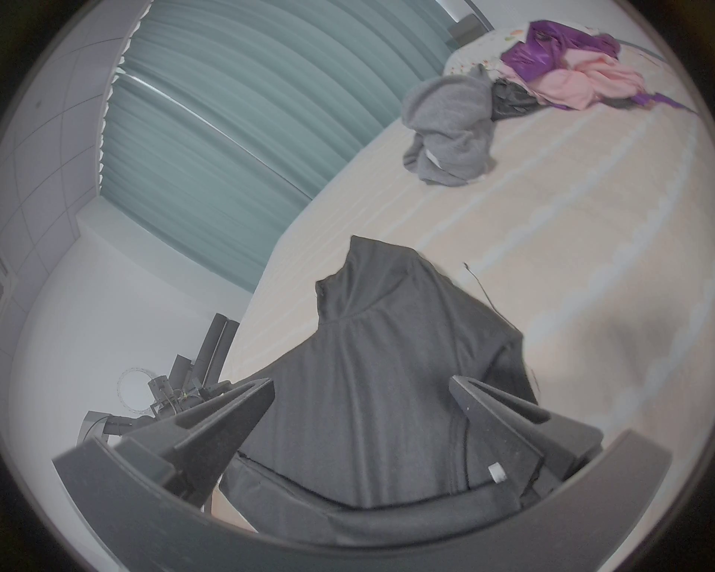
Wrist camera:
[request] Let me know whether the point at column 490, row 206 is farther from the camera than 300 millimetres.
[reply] nope
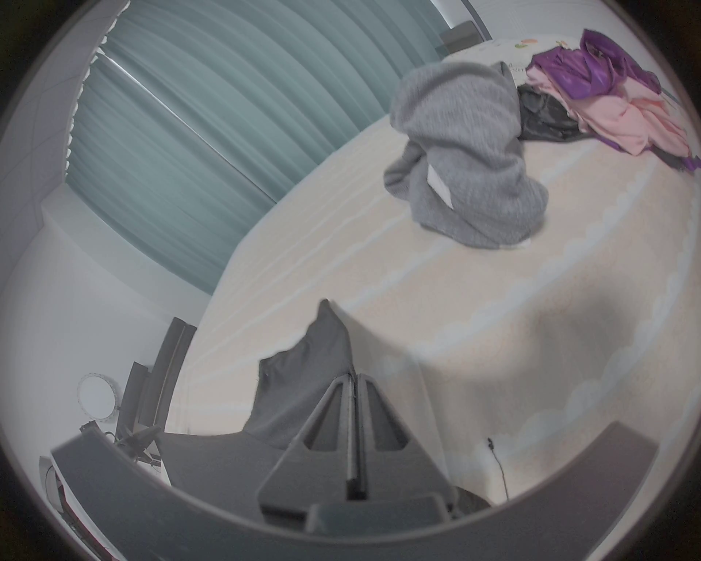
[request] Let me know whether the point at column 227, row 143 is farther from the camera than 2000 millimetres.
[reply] nope
